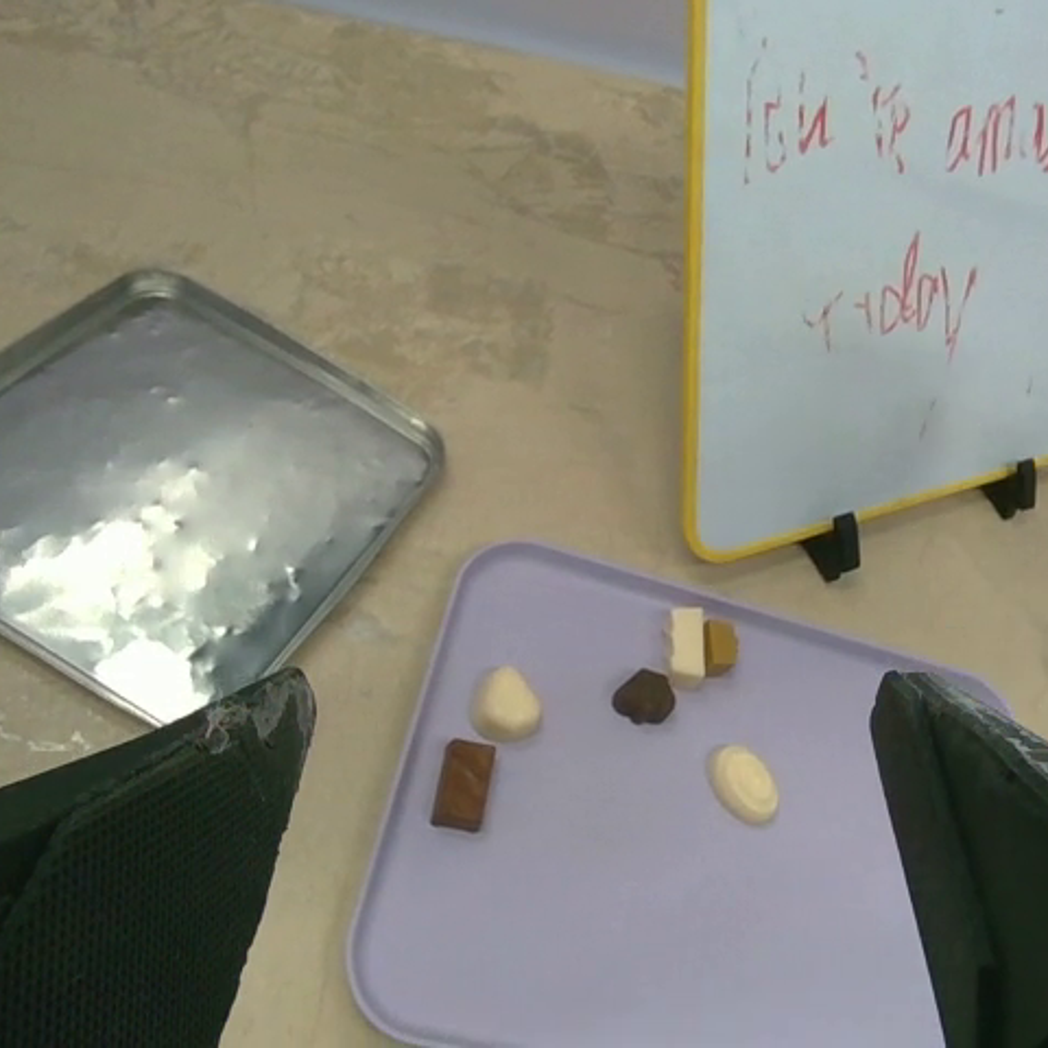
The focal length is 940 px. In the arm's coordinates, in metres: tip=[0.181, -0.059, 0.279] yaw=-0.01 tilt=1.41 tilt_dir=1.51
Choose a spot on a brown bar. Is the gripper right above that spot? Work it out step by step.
Brown bar: pixel (466, 780)
Spot straight below the gripper: (428, 954)
Error right in the image ~ 0.005 m
Error up in the image ~ 0.064 m
Image right, in the arm's axes = (cos(yaw), sin(yaw)) = (cos(-0.01), sin(-0.01)) = (1.000, -0.010)
Image up, in the arm's axes = (-sin(yaw), cos(yaw)) = (0.010, 1.000)
Move = error right * image right + error up * image up = 0.005 * (1.000, -0.010) + 0.064 * (0.010, 1.000) = (0.006, 0.064) m
Target = tip + move = (0.181, -0.059) + (0.006, 0.064) = (0.187, 0.005) m
Length of the move = sqrt(0.006**2 + 0.064**2) = 0.064 m
Lined up (within 0.02 m)? 0.064 >= 0.02, so no
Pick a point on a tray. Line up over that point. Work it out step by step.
Tray: pixel (149, 490)
Spot straight below the gripper: (428, 954)
Error right in the image ~ -0.147 m
Error up in the image ~ 0.183 m
Image right, in the arm's axes = (cos(yaw), sin(yaw)) = (cos(-0.01), sin(-0.01)) = (1.000, -0.010)
Image up, in the arm's axes = (-sin(yaw), cos(yaw)) = (0.010, 1.000)
Move = error right * image right + error up * image up = -0.147 * (1.000, -0.010) + 0.183 * (0.010, 1.000) = (-0.145, 0.184) m
Target = tip + move = (0.181, -0.059) + (-0.145, 0.184) = (0.036, 0.125) m
Length of the move = sqrt((-0.145)**2 + 0.184**2) = 0.234 m
Lined up already (within 0.02 m)? 0.234 >= 0.02, so no
